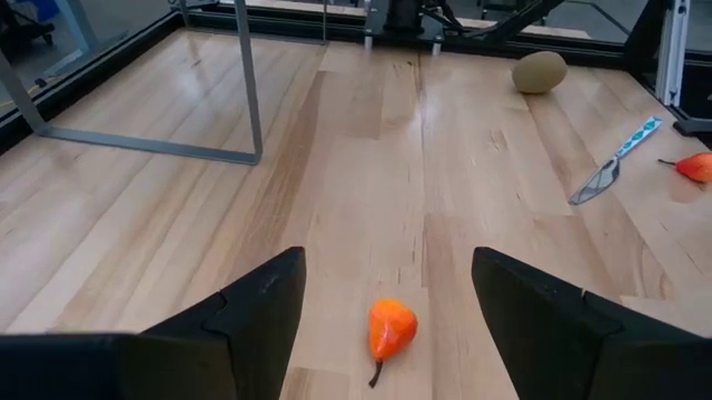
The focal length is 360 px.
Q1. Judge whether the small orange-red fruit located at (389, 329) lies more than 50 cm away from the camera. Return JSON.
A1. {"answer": false}

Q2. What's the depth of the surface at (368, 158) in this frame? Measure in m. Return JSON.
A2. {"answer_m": 0.357}

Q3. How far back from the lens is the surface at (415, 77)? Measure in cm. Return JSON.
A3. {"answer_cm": 49.7}

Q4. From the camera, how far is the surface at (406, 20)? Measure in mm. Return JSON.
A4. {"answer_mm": 552}

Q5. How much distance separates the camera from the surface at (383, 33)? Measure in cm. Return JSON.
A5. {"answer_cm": 55.2}

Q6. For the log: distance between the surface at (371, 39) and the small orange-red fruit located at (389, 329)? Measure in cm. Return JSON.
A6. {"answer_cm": 47.9}

